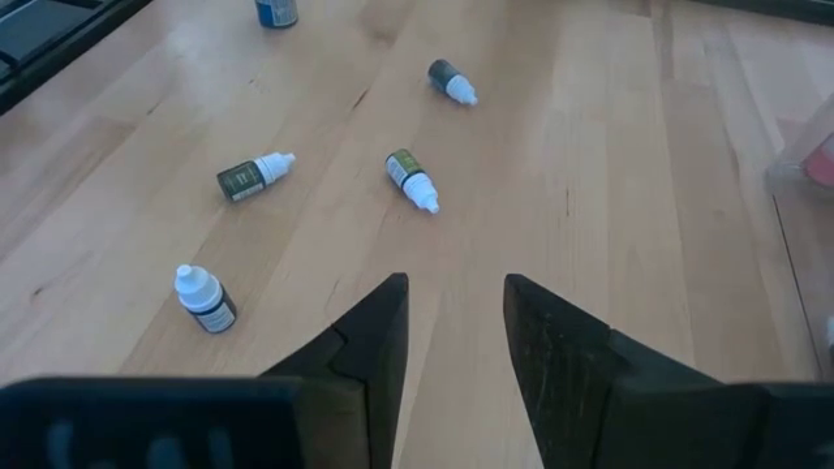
Question: Looking at the white-capped bottle located at (x=201, y=292), how wide is it?
Answer: 0.7 inches

Question: Which one is less deep in the scene, the vial located at (x=244, y=180) or the white-capped bottle located at (x=201, y=292)?
Answer: the white-capped bottle

